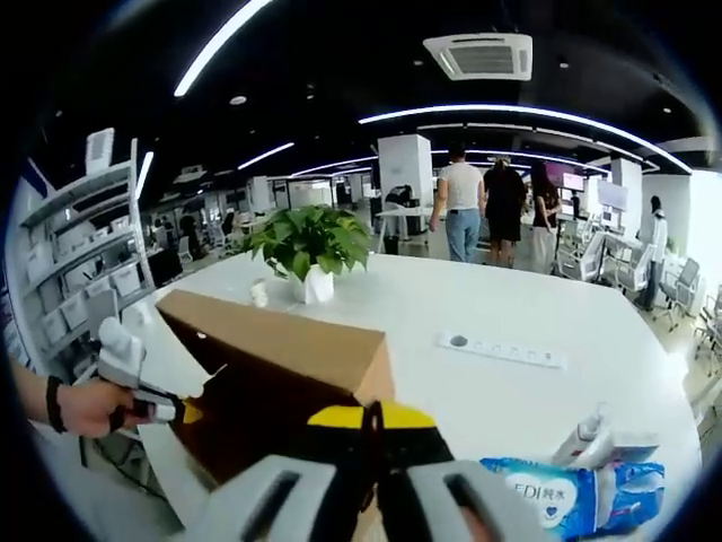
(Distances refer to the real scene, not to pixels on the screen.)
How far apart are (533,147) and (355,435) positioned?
6835 mm

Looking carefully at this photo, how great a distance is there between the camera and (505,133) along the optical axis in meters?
4.08

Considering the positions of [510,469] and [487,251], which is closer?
[510,469]

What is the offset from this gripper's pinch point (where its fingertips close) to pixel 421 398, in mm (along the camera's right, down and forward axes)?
(72, 125, 236)

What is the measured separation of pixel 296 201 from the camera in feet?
18.79

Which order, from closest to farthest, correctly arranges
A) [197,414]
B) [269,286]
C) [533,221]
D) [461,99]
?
[197,414] < [269,286] < [533,221] < [461,99]

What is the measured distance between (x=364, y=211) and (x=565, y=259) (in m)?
4.67

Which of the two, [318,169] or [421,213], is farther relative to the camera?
[318,169]

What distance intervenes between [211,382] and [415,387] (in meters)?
0.34

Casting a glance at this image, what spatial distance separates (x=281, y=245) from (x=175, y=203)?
18.522 ft

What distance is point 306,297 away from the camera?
71.8cm

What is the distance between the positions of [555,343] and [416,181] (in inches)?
209.41

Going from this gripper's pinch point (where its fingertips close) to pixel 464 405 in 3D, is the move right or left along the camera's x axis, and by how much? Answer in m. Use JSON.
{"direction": "right", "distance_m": 0.139}

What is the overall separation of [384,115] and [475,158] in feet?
9.78

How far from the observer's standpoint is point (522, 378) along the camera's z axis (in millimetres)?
359

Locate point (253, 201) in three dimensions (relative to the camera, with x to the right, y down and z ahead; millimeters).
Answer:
(-3101, -2332, 5381)

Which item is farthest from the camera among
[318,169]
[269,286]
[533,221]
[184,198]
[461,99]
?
[318,169]

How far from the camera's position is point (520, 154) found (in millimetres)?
4404

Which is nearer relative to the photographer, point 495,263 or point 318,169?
point 495,263

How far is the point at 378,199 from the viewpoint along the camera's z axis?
565.6cm

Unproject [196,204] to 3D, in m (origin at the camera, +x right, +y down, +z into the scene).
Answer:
(-4.153, -2.034, 4.267)

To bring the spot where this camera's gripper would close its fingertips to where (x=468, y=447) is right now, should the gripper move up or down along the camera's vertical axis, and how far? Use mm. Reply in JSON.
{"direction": "down", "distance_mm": 165}

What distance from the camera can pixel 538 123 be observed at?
3097 mm

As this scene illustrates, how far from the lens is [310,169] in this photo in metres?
5.61

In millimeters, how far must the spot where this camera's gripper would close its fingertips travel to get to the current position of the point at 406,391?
284

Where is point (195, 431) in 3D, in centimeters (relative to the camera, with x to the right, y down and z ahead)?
(-24.8, 19.9, 22.1)

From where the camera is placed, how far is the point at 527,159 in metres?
4.37
